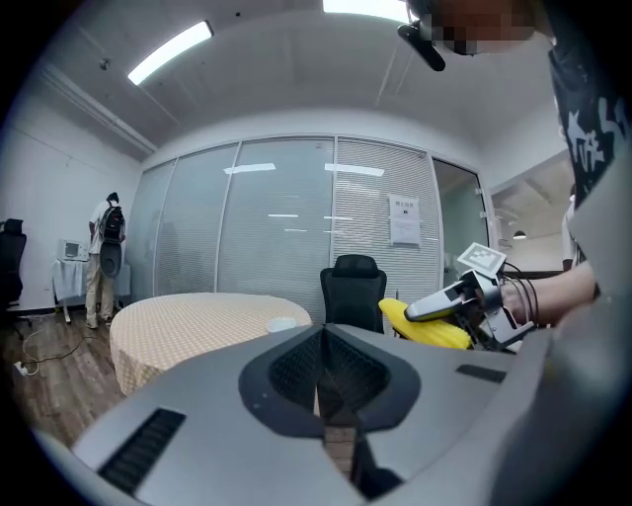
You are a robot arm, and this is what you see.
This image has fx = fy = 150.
Query: Quick one: depth of the corn cob at [429, 326]? (in centimetres) Format: JSON
Result: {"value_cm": 16}
Query: Tell me how far into the scene the point at [410, 150] sits, measured from the camera. (in centimetres) Format: JSON
Result: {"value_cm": 135}
Query: How far away from the viewer does the point at [365, 148] sit? (in centimetres) Format: JSON
Result: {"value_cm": 136}
Query: What's the spatial distance between the point at [235, 285] and the corn cob at [429, 326]? (in centimetres) Format: JSON
Result: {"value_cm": 145}
Query: Depth of the point at [286, 302] from the viewer? (in centimetres) Format: JSON
Result: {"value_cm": 100}
Query: camera to the point at [261, 158] distance pls
(in centimetres) Format: JSON
Result: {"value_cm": 137}
Query: The point at [286, 302] and the point at [260, 319]: distance? (in centimetres) Format: JSON
Result: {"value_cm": 35}
